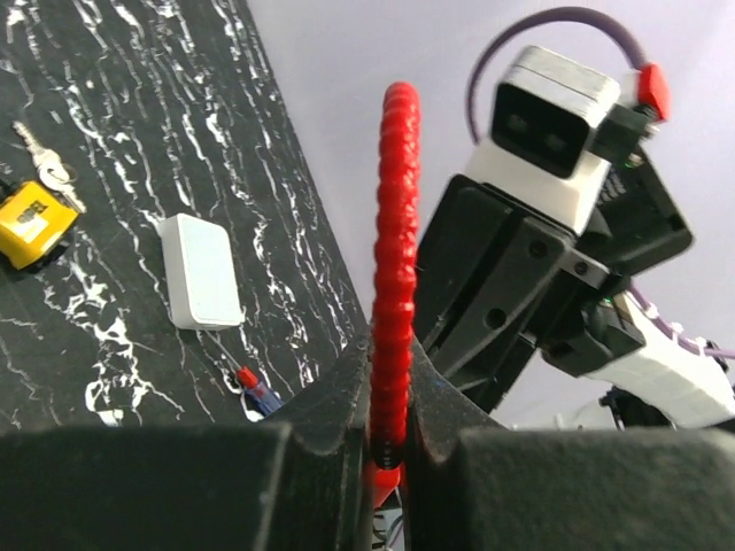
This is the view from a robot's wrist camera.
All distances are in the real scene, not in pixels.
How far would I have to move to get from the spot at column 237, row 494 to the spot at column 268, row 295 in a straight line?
~58cm
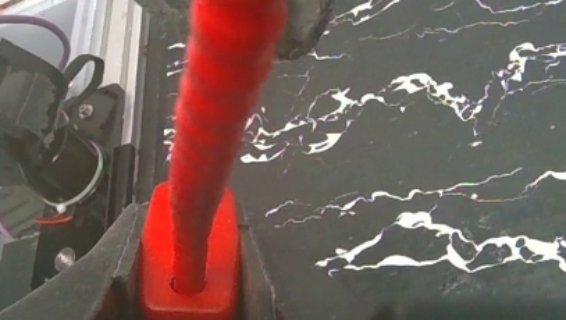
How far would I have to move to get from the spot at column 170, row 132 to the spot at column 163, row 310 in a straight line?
~41cm
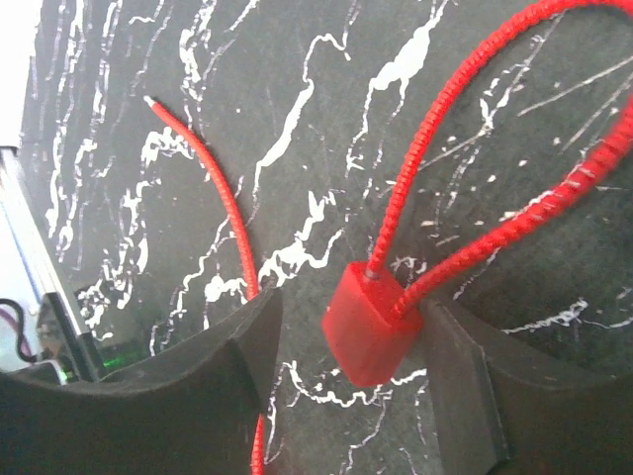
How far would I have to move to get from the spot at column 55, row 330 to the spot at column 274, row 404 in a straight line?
~32cm
